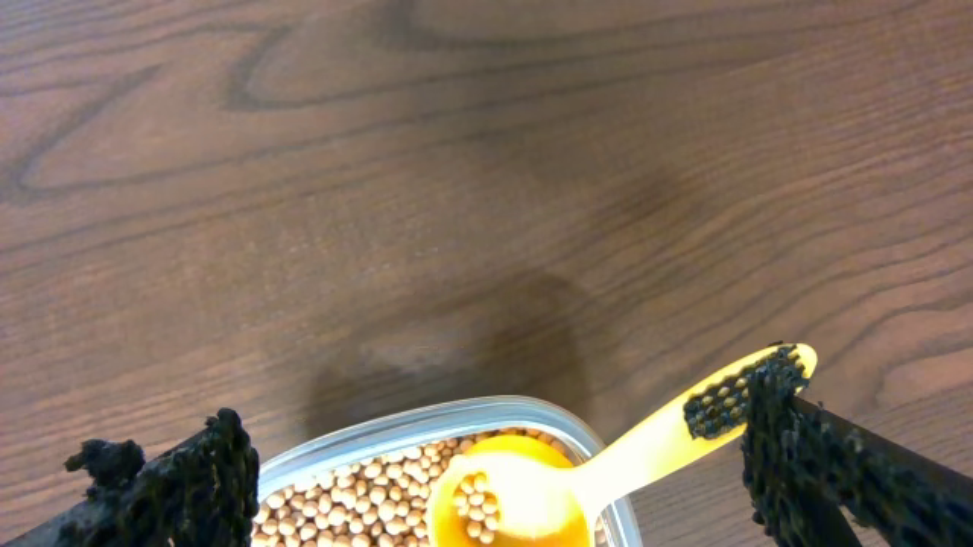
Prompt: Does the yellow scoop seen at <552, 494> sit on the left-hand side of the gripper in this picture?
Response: No.

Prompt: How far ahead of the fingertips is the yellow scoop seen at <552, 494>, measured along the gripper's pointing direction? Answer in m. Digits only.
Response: 0.057

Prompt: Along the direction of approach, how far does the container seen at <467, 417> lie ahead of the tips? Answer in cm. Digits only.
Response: 7.3

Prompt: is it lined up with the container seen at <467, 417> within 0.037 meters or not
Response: No.

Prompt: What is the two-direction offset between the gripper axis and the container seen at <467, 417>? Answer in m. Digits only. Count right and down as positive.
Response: (-0.006, 0.055)

